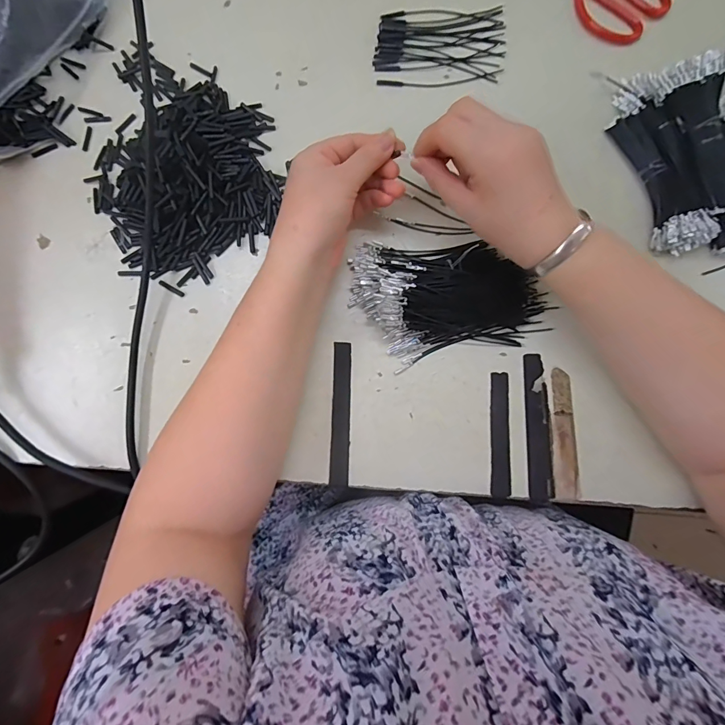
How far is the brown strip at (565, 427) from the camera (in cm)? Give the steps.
Opposite edges: (560, 368), (567, 502)
Physical span ≈ 10.9 cm
Span in the image = √((567 − 560)² + (502 − 368)²) = 134 px
Focal length ≈ 390 px
Depth = focal length × physical span ÷ span in the image = 390 × 10.9 ÷ 134 = 31.7 cm
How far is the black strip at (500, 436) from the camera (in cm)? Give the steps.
Opposite edges: (500, 372), (500, 498)
Physical span ≈ 10.3 cm
Span in the image = 498 − 372 = 126 px
Depth = focal length × physical span ÷ span in the image = 390 × 10.3 ÷ 126 = 31.9 cm
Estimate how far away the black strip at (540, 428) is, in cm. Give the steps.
Opposite edges: (535, 354), (541, 503)
Physical span ≈ 12.2 cm
Span in the image = √((541 − 535)² + (503 − 354)²) = 149 px
Depth = focal length × physical span ÷ span in the image = 390 × 12.2 ÷ 149 = 31.9 cm
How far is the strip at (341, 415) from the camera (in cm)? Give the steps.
Opposite edges: (343, 342), (338, 487)
Physical span ≈ 12.2 cm
Span in the image = √((343 − 338)² + (487 − 342)²) = 145 px
Depth = focal length × physical span ÷ span in the image = 390 × 12.2 ÷ 145 = 32.8 cm
